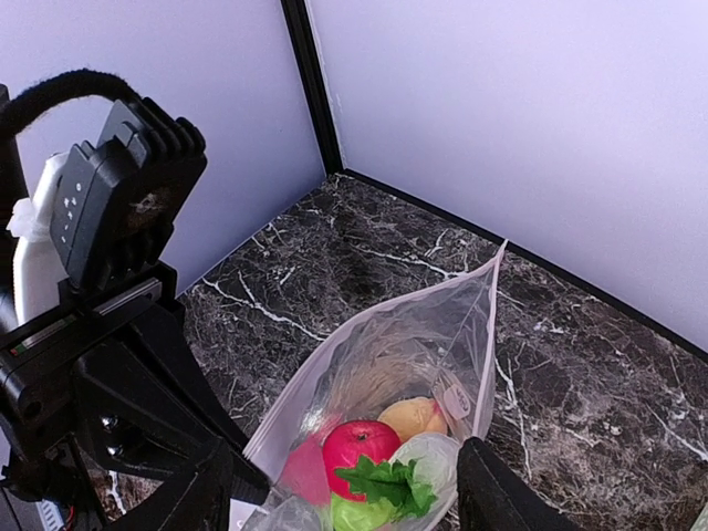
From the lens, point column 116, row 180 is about 7 centimeters away.
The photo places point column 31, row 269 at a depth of 9 centimeters.
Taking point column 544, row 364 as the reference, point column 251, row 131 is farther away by 21 centimeters.
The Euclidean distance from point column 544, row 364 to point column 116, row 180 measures 49 centimeters.
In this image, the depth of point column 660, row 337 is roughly 40 centimeters.
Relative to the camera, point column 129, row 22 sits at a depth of 40 centimeters.
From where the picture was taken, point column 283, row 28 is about 58 centimeters away.
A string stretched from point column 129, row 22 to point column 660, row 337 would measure 87 centimeters.
